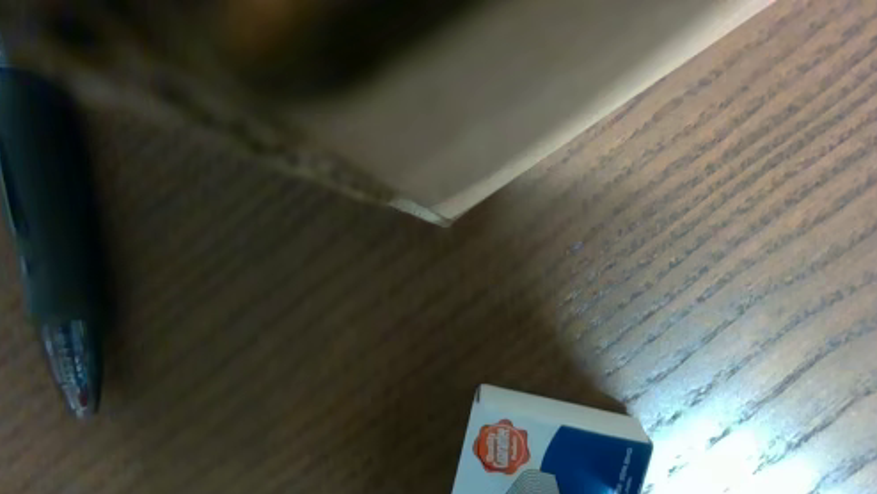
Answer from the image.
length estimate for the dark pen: 5.8 cm
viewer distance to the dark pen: 9.3 cm
